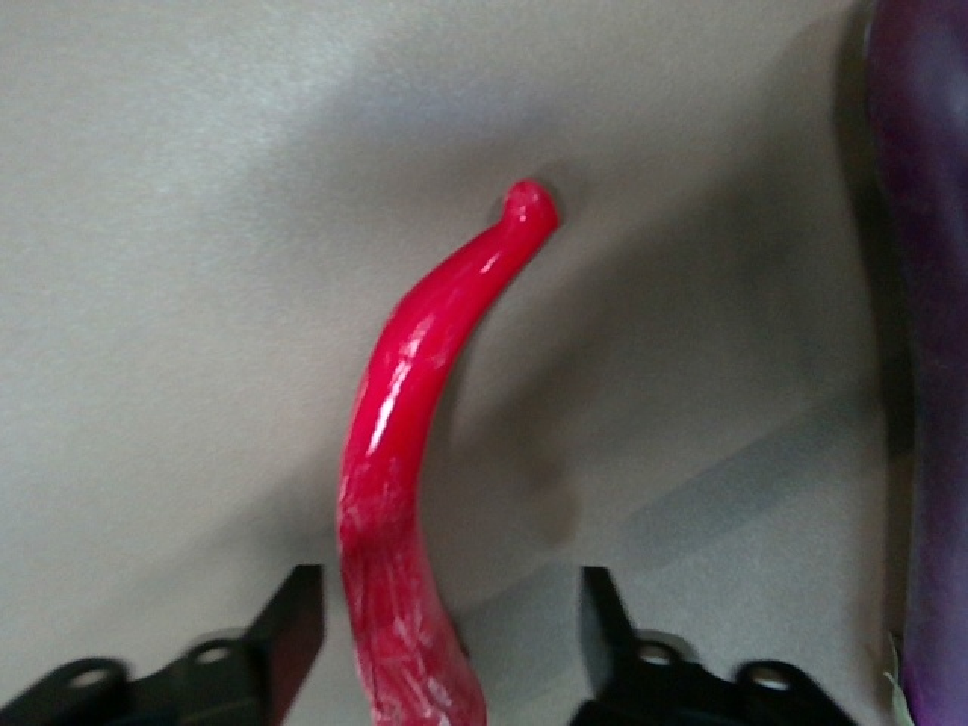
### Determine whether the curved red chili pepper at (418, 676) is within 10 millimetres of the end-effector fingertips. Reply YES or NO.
NO.

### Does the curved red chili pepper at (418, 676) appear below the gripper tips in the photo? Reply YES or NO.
YES.

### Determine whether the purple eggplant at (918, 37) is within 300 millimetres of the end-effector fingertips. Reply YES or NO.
YES.

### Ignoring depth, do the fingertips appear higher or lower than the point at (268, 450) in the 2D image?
Lower.

